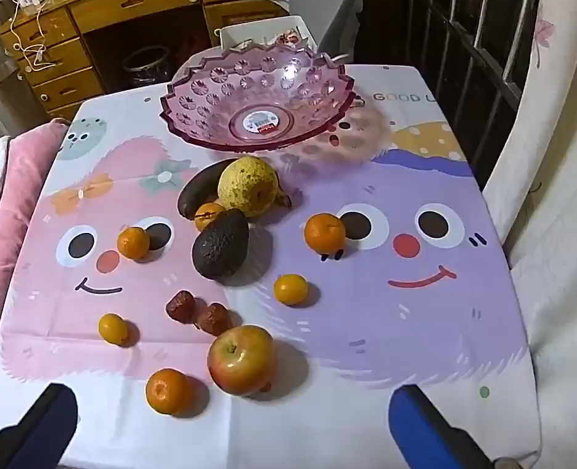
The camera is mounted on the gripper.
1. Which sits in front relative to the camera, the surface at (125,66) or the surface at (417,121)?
The surface at (417,121)
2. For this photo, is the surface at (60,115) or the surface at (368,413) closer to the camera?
The surface at (368,413)
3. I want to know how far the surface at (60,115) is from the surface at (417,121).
Roughly 155.5 centimeters
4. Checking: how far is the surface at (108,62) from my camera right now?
Roughly 141.8 centimeters
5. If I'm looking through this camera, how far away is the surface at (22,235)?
Roughly 67.0 centimeters
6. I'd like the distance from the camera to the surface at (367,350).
Roughly 36.3 centimeters
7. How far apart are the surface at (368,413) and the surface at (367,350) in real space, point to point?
Roughly 6.4 centimeters
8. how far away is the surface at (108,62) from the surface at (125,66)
Roughly 11.7 centimeters
